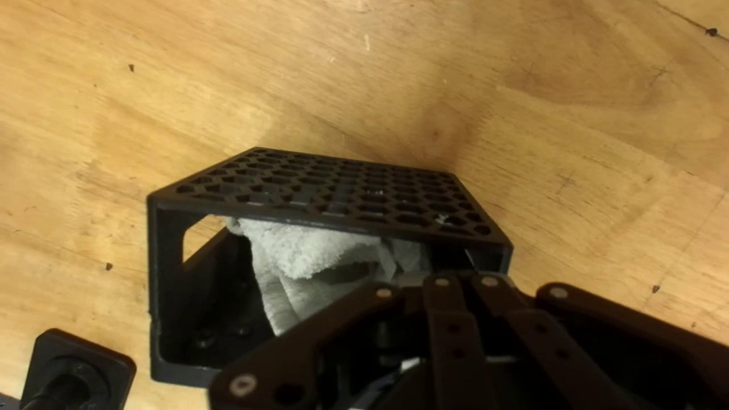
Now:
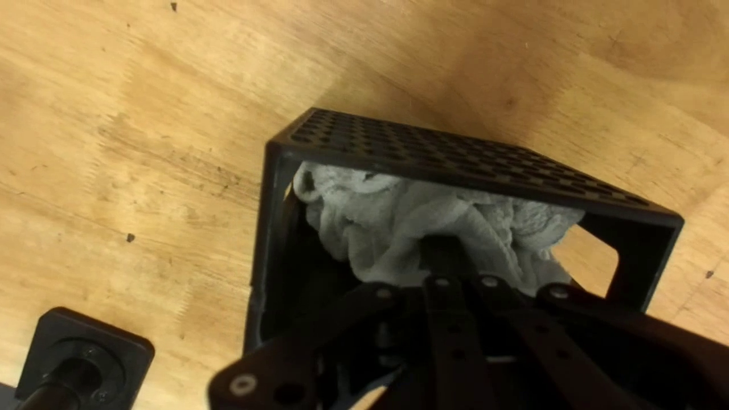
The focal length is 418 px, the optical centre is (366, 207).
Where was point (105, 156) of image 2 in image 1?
[83, 196]
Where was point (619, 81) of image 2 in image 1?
[538, 108]
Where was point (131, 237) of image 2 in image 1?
[109, 266]
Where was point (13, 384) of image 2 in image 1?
[18, 396]
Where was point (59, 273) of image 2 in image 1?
[51, 298]
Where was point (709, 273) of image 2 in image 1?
[656, 288]
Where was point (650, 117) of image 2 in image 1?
[573, 141]
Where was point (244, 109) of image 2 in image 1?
[197, 151]
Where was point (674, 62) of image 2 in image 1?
[590, 89]
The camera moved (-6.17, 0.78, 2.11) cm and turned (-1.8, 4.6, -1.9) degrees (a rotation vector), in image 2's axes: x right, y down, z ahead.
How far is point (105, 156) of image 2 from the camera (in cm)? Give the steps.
In image 1: (83, 196)
Lens distortion: small
With the camera's turn undone = (83, 196) rotated by (1.8, -4.6, 1.9) degrees = (31, 171)
Parallax in x = 31 - 105 = -74 px
Pixels from centre = 31 - 366 = -335 px
Depth = (focal length * move right - pixels from centre * move ahead) / parallax = (418 * (-6.17) - (-335) * 2.11) / (-74) = (-2579.06 - (-706.85)) / (-74) = -1872.21 / (-74) = 25.3 cm
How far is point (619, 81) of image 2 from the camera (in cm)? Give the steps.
In image 1: (538, 108)
Lens distortion: small
With the camera's turn undone = (538, 108) rotated by (1.8, -4.6, 1.9) degrees = (504, 102)
Parallax in x = 504 - 619 = -115 px
Pixels from centre = 504 - 366 = 138 px
Depth = (focal length * move right - pixels from centre * move ahead) / parallax = (418 * (-6.17) - 138 * 2.11) / (-115) = (-2579.06 - 291.18) / (-115) = -2870.24 / (-115) = 25.0 cm
